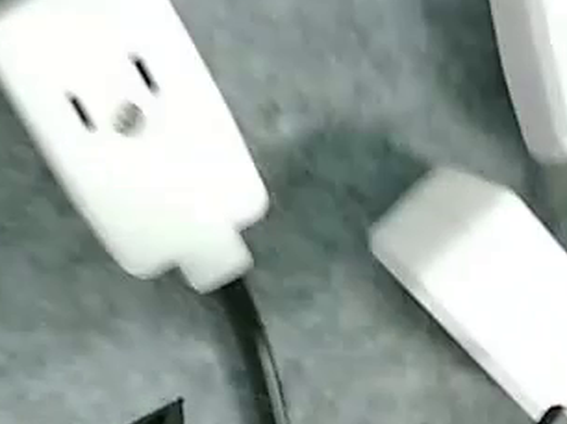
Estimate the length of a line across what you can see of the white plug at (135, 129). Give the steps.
Physical span ~ 3.0 cm
Edge pixels: (57, 176), (213, 83)
Span in the image = sqrt((213 - 57)**2 + (176 - 83)**2) = 182 px
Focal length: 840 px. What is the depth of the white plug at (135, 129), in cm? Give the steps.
Depth = focal length * physical span / span in the image = 840 * 3.0 / 182 = 13.8 cm
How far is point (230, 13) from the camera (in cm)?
14.8
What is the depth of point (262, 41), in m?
0.148
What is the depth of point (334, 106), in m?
0.150
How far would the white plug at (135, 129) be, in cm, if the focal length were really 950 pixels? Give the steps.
Depth = focal length * physical span / span in the image = 950 * 3.0 / 182 = 15.7 cm
